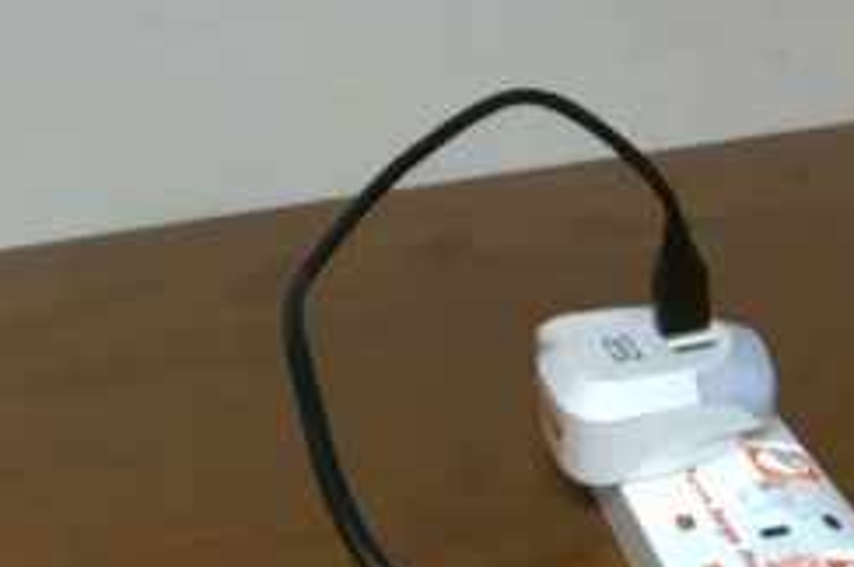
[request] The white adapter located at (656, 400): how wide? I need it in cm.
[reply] 7.0
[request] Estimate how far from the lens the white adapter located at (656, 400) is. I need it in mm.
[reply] 338
